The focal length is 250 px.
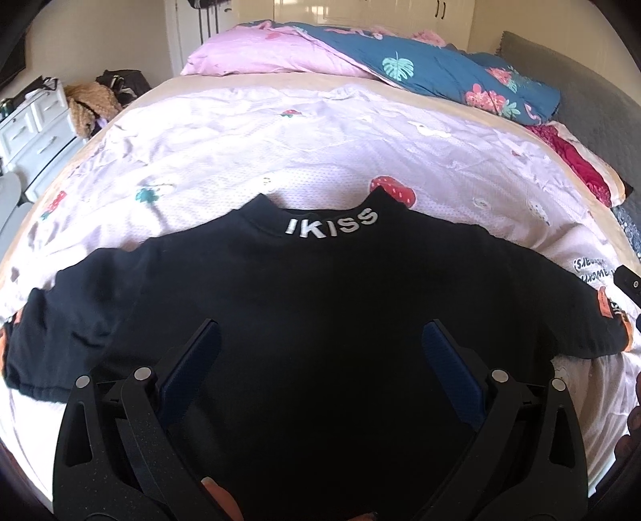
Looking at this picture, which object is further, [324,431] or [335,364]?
[335,364]

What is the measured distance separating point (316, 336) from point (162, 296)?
0.135 metres

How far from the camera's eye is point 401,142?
1.251 ft

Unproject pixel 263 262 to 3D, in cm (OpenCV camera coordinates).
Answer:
(-4.9, 0.6, 20.8)

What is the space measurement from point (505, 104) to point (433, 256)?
0.996 meters

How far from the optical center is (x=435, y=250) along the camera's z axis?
0.223 m

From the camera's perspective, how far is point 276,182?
0.936 feet

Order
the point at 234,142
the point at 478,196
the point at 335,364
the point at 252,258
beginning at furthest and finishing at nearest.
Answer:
1. the point at 234,142
2. the point at 478,196
3. the point at 252,258
4. the point at 335,364

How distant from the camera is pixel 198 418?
12.4 cm

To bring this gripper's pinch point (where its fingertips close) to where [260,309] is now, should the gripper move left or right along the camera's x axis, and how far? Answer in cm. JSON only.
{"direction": "left", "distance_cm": 4.5}

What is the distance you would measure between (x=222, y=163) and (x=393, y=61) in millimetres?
770

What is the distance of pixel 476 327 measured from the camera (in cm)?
17.5

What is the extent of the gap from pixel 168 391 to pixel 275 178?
26.7cm

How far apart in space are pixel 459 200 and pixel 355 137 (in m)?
0.194

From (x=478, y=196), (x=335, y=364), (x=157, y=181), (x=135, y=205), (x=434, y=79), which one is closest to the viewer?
(x=335, y=364)

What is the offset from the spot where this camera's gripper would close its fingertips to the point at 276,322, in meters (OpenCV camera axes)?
(-0.032, 0.014, 0.045)

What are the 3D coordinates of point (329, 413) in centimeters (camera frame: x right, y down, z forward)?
(0.6, 10.3, 13.7)

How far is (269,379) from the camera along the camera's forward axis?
14.8cm

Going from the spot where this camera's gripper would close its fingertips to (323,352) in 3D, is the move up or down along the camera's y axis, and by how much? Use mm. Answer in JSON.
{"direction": "down", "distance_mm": 33}

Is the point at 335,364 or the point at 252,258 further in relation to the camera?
the point at 252,258

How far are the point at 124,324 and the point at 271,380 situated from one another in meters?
0.137

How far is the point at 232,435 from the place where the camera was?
0.397 ft

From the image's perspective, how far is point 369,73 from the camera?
72.8 centimetres

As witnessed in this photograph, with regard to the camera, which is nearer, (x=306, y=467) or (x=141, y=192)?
(x=306, y=467)

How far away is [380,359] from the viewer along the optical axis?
161 mm

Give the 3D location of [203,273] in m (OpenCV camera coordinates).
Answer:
(-0.100, 0.016, 0.196)

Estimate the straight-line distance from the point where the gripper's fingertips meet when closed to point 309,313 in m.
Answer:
0.052
